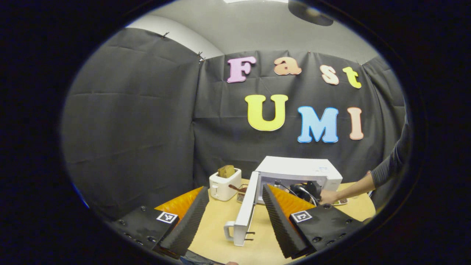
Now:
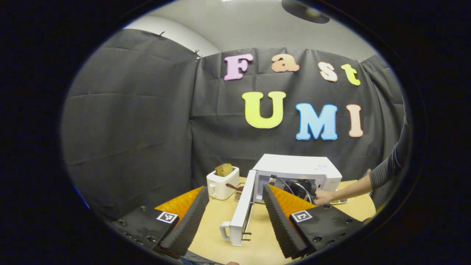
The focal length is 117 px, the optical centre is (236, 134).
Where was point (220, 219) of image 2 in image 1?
[223, 219]
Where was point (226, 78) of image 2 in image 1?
[229, 80]
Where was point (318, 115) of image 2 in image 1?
[319, 118]
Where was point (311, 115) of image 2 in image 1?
[312, 118]
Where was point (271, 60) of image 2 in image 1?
[273, 63]
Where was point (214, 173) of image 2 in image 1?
[216, 174]
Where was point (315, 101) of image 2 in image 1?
[317, 104]
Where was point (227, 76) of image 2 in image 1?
[230, 78]
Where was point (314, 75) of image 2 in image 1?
[315, 78]
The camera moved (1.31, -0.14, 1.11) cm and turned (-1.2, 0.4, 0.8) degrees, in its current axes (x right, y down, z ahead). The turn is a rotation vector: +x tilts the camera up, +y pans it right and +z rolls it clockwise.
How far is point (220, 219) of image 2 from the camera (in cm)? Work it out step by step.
Same point in image 1: (223, 219)
Lens distortion: too large to triangulate
Depth by eye ≈ 43.9 cm
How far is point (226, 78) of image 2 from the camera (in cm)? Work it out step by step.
Same point in image 1: (229, 80)
Lens distortion: too large to triangulate
Depth by eye ≈ 99.9 cm
